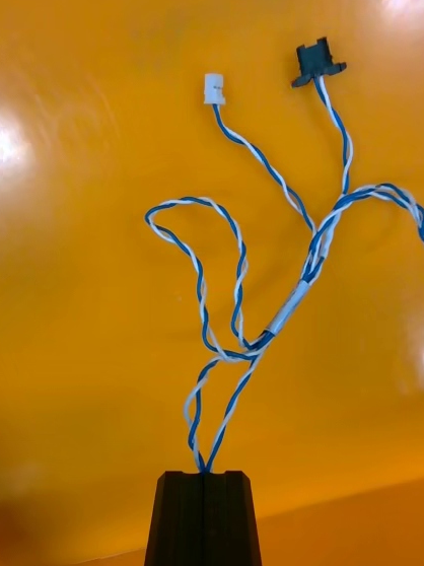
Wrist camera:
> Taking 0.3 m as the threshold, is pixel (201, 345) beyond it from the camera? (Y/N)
N
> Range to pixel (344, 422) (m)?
about 0.168 m
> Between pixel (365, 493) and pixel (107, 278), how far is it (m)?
about 0.152 m
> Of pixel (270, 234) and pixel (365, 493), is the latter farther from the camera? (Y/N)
Y
